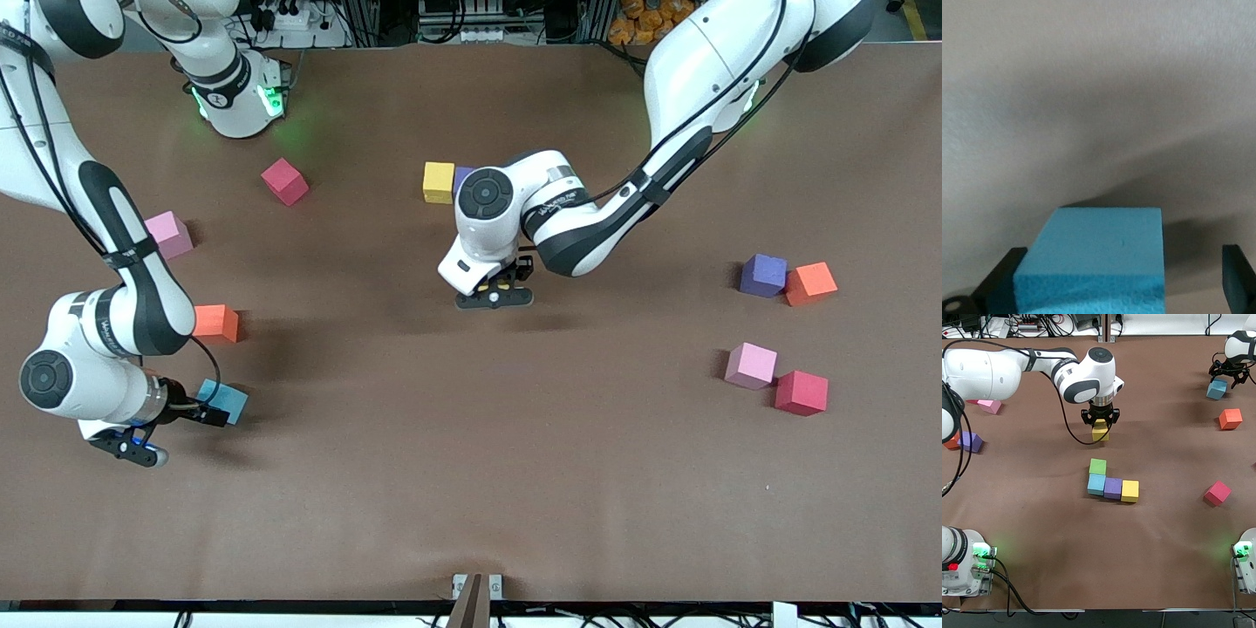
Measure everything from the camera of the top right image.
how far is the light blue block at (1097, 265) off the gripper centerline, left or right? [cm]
Close to 0.9 cm to the left.
